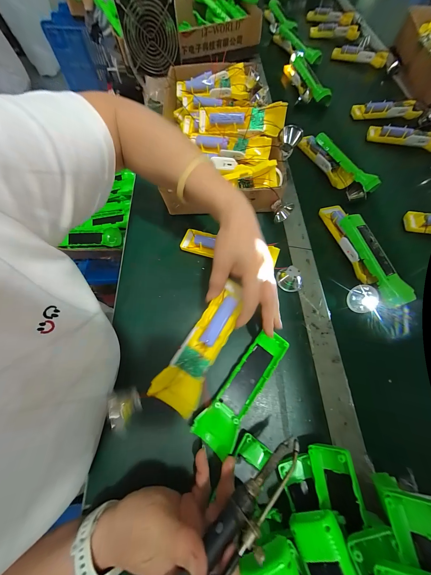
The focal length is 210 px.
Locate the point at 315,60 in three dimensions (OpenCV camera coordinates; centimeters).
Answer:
(31.3, -70.7, 64.6)

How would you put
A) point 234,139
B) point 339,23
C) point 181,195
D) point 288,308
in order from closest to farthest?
1. point 181,195
2. point 288,308
3. point 234,139
4. point 339,23

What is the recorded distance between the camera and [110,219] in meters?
0.562

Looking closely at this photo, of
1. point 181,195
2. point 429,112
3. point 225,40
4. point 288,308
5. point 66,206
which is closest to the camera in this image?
point 66,206

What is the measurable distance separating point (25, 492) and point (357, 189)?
606 millimetres

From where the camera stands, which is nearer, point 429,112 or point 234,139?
point 234,139

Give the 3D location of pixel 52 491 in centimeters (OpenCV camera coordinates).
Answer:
(-13.8, 17.3, 17.6)

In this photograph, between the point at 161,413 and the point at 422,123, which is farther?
the point at 422,123

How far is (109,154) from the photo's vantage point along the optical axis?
23.6 cm

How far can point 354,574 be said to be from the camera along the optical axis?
0.550ft

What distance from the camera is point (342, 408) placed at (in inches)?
10.90

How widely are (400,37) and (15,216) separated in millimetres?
1261

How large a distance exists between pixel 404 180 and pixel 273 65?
0.587m

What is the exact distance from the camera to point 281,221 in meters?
0.391

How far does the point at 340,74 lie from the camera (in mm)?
683

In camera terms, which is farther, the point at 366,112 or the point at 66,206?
the point at 366,112

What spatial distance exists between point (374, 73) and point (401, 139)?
15.24 inches

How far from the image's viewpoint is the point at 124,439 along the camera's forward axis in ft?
0.860

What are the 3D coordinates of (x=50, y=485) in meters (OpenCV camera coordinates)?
(-0.139, 0.167, 0.175)

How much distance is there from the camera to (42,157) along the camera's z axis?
0.587 feet

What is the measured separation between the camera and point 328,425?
0.266 meters

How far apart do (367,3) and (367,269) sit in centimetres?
206.1

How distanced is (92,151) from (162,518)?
13.59 inches
